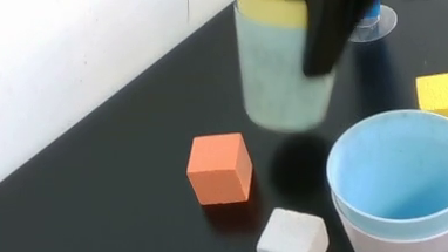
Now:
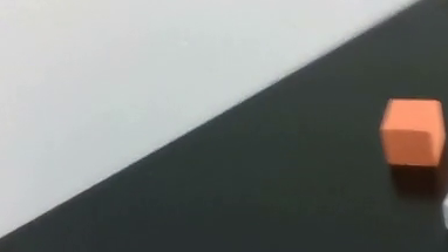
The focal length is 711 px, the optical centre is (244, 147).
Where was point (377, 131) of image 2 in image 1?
[185, 174]
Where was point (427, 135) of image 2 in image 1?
[234, 173]
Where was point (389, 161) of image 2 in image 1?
[202, 201]
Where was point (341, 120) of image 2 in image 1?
[150, 160]
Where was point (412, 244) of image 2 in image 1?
out of view
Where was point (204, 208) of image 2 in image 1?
out of view
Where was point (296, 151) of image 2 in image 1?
[105, 202]
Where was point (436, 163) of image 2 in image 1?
[247, 198]
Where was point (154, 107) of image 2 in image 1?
out of view
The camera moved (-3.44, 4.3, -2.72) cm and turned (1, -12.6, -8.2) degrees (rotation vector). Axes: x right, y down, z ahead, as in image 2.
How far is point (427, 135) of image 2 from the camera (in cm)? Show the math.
In image 1: (234, 173)
Lens distortion: small
Without the rotation = (234, 173) rotated by (-1, 12.6, 8.2) degrees = (387, 196)
Shift in y = 196 - 135 = 61 px
Pixels from centre = 196 - 147 = 49 px
Depth = (focal length * move down - pixels from centre * move ahead) / shift = (711 * 4.3 - 49 * (-2.72)) / 61 = (3057.3 - (-133.28)) / 61 = 3190.58 / 61 = 52.3 cm
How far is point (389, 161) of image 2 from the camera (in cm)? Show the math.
In image 1: (202, 201)
Lens distortion: small
Without the rotation = (202, 201) rotated by (-1, 12.6, 8.2) degrees = (351, 219)
Shift in y = 219 - 161 = 58 px
Pixels from centre = 219 - 147 = 72 px
Depth = (focal length * move down - pixels from centre * move ahead) / shift = (711 * 4.3 - 72 * (-2.72)) / 58 = (3057.3 - (-195.84)) / 58 = 3253.14 / 58 = 56.1 cm
